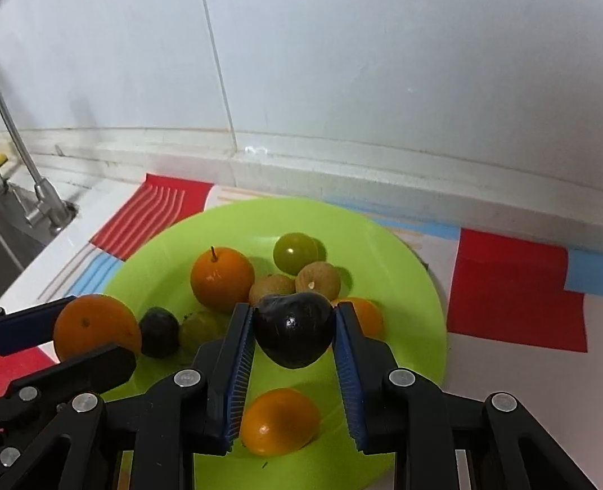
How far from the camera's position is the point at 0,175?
1.407 ft

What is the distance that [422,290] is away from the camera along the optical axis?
7.69 inches

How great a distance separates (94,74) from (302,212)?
27.0cm

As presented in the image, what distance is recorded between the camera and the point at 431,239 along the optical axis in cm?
22.9

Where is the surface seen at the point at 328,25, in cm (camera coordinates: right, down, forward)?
(1.8, -13.6, 18.4)

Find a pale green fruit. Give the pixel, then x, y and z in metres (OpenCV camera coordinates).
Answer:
(204, 331), at (-0.053, 0.048, 0.183)

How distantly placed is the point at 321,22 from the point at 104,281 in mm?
248

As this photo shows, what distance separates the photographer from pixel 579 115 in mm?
153

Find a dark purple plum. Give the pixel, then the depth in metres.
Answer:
(295, 331), 0.110 metres

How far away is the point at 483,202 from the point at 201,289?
0.19 meters

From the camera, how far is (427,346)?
17.0 cm

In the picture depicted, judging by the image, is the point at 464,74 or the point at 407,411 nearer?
the point at 407,411

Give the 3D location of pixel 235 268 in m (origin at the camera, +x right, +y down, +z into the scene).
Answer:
(-0.039, 0.014, 0.203)

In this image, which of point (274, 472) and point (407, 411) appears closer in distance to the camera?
point (407, 411)

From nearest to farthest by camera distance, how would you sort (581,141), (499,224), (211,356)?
(211,356), (581,141), (499,224)

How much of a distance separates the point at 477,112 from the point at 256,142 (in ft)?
0.56

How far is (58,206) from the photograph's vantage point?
32.8 cm

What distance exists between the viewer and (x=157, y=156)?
1.029ft

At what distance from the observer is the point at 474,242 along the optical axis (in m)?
0.22

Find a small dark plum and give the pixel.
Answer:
(160, 332)
